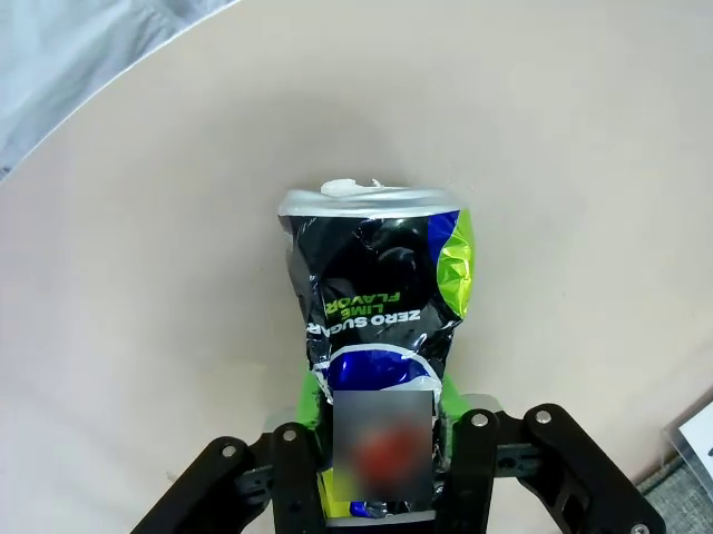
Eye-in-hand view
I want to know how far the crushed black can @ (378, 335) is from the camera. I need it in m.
Somewhere near 0.108 meters.
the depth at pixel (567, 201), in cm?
About 15.0 centimeters.
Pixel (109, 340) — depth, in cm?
Depth: 15.4 centimeters.
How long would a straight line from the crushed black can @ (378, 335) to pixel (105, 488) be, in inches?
I'd say 7.5 inches.
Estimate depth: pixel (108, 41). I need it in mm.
Roughly 126 millimeters.
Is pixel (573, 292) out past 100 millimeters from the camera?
Yes.
